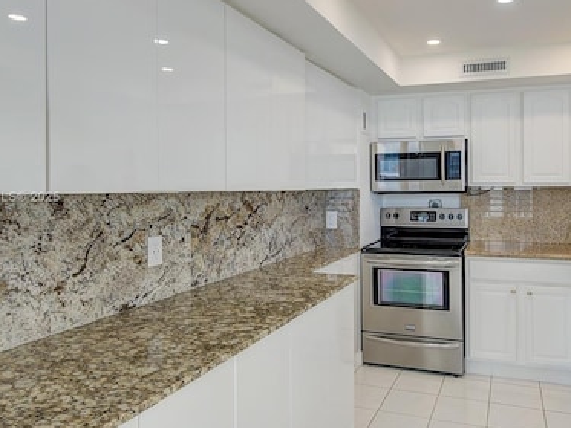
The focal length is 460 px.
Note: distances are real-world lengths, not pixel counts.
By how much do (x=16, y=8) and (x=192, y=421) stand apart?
112cm

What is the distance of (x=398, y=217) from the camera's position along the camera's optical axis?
3938mm

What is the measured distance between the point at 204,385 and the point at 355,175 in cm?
240

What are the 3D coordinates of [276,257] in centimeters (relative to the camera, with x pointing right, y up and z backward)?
(-4, -28, -297)

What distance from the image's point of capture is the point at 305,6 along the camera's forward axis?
1.98 m

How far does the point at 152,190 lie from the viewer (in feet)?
5.12

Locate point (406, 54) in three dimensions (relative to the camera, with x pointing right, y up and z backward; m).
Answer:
(0.92, 1.21, -3.32)

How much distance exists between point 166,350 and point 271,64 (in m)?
1.45

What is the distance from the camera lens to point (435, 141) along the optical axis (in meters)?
3.50

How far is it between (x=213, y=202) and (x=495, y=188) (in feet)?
8.09

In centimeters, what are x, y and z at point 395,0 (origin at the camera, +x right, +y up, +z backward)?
(60, 116, -237)

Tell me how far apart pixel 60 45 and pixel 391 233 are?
10.4 ft

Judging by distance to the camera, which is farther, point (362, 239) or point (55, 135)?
point (362, 239)

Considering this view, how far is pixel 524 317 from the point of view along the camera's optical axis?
3034mm

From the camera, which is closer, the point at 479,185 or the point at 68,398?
the point at 68,398

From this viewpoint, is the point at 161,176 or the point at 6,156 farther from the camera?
the point at 161,176

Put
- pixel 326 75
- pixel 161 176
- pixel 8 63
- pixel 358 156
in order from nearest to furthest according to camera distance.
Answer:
pixel 8 63 → pixel 161 176 → pixel 326 75 → pixel 358 156

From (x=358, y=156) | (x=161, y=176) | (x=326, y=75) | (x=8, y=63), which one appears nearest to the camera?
(x=8, y=63)

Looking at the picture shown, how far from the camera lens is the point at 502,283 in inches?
122

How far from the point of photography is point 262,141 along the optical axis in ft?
7.24

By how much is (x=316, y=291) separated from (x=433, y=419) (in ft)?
4.07

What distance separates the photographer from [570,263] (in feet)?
9.38

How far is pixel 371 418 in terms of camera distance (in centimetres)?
270
